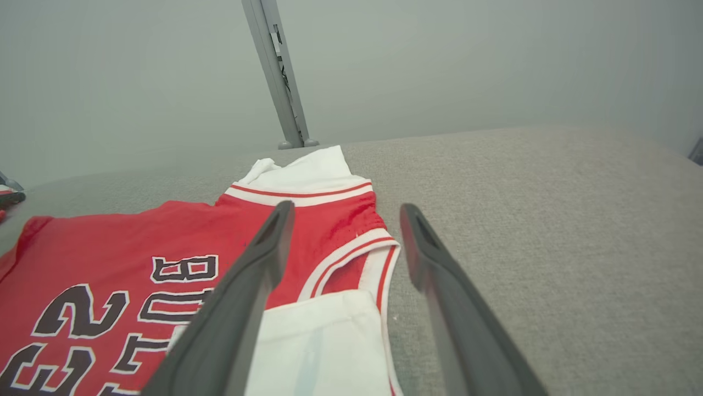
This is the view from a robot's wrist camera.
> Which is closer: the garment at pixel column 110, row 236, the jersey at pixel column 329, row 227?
The jersey.
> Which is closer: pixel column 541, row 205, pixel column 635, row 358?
Pixel column 635, row 358.
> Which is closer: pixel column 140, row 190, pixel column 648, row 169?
Pixel column 648, row 169.
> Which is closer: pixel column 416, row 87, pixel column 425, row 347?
Pixel column 425, row 347.
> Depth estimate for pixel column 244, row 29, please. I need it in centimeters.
Approximately 53.8 centimeters.
